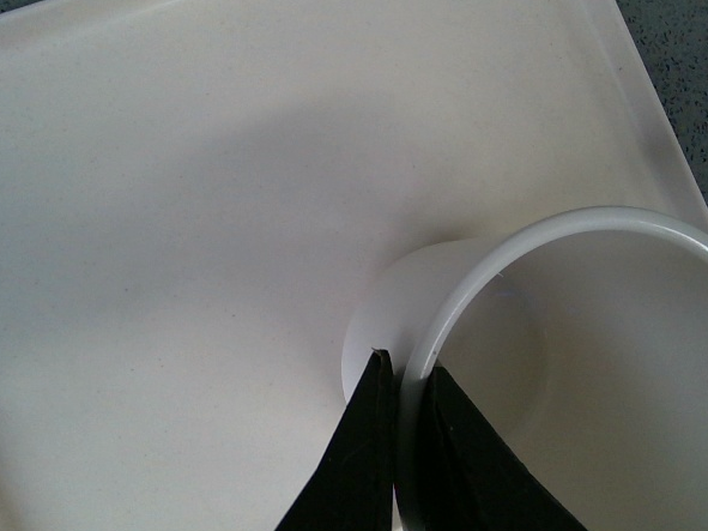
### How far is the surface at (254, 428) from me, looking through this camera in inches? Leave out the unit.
6.8

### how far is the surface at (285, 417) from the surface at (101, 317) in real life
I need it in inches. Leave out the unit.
2.9

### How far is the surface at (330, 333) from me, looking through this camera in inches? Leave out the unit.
7.1

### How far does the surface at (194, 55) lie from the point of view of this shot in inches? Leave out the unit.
7.1

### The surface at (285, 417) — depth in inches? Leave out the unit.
6.9

